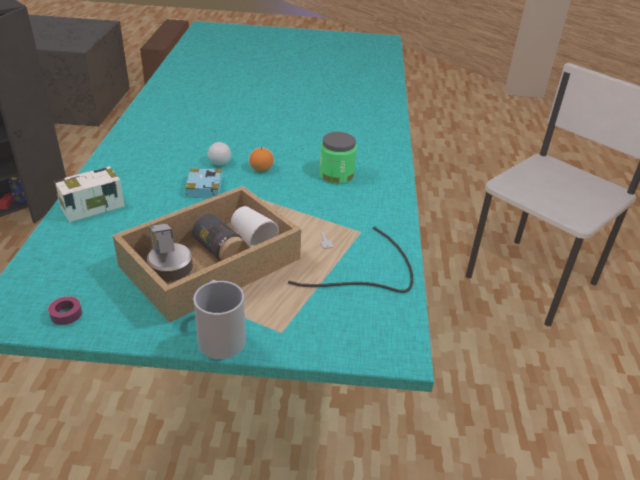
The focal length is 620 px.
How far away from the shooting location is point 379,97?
1923 mm

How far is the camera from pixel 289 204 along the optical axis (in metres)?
1.42

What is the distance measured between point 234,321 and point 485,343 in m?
1.56

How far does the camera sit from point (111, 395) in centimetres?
205.9

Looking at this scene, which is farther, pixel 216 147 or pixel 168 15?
pixel 168 15

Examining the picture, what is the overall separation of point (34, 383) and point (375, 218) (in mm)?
1399

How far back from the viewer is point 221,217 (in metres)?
1.32

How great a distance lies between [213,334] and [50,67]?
2.93m

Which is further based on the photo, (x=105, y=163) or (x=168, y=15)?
(x=168, y=15)

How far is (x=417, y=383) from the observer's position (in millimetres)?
1024

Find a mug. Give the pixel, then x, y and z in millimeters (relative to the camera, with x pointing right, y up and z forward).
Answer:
(220,327), at (-160, -141, 991)

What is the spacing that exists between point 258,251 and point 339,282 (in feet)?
0.55

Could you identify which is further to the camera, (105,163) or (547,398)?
(547,398)

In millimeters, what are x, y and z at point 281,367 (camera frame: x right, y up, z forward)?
(-64, -212, 1027)

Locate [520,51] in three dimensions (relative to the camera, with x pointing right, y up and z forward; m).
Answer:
(1.315, 1.236, 4.042)

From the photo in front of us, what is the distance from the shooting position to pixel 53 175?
9.377 ft

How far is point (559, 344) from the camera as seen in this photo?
7.695 ft

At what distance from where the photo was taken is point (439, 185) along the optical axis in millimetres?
3237

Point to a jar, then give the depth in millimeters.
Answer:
[217,237], 1204 millimeters
